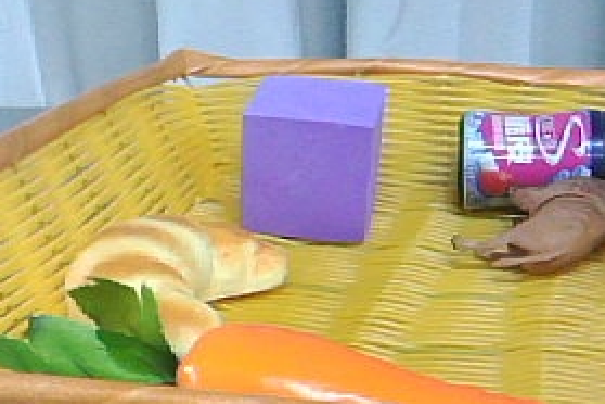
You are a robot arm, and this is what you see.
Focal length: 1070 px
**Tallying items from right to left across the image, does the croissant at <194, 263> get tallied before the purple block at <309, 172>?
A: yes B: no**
B: no

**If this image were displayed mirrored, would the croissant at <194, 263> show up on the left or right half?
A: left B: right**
B: right

